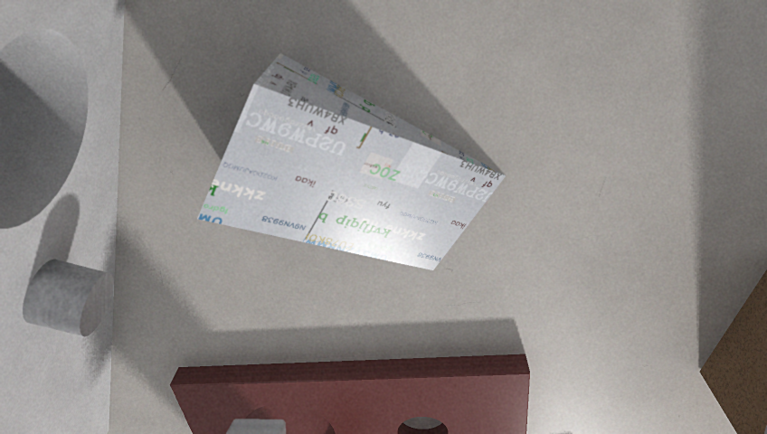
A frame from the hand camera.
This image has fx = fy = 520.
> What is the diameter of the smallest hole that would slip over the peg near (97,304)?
Approximately 2 cm
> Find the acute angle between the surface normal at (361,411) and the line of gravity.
Approximately 0 degrees
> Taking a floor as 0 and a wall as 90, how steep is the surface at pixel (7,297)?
Approximately 90 degrees
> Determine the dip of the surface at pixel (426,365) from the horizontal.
Approximately 90 degrees
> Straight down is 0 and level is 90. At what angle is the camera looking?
Approximately 32 degrees
